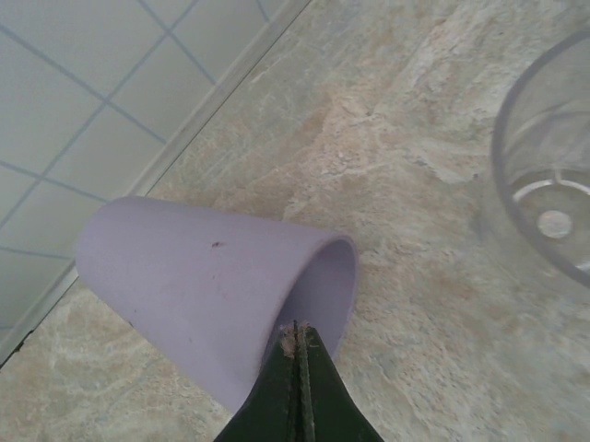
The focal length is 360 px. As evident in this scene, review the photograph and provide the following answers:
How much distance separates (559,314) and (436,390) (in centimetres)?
6.6

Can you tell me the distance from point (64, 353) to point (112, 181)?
5.31 inches

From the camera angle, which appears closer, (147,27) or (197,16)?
(147,27)

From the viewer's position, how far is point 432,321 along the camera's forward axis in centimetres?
17.8

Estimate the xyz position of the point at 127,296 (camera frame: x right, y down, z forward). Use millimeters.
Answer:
(-67, 30, 146)

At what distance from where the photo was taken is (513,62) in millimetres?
197

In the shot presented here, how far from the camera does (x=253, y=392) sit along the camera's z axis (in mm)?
63

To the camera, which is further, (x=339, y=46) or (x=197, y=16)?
(x=197, y=16)

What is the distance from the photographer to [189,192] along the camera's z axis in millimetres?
243

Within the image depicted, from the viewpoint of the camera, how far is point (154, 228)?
15.2cm

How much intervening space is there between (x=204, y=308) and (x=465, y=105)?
0.175m

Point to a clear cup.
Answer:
(553, 184)

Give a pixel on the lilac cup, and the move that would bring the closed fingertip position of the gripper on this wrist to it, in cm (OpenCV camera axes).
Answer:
(194, 285), offset (-3.5, -1.1, 2.7)

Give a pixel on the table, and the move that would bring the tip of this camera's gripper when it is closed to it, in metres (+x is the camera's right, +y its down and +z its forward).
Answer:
(415, 110), offset (0.069, -0.097, 0.112)

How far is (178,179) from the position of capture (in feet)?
0.817

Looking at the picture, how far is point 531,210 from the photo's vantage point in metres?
0.176

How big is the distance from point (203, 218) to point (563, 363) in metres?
0.169

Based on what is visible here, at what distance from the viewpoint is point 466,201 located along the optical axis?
187 mm

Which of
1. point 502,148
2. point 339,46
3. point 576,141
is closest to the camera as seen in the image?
point 502,148

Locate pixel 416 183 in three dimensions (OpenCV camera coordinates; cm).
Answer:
(6.7, -2.1, 19.7)
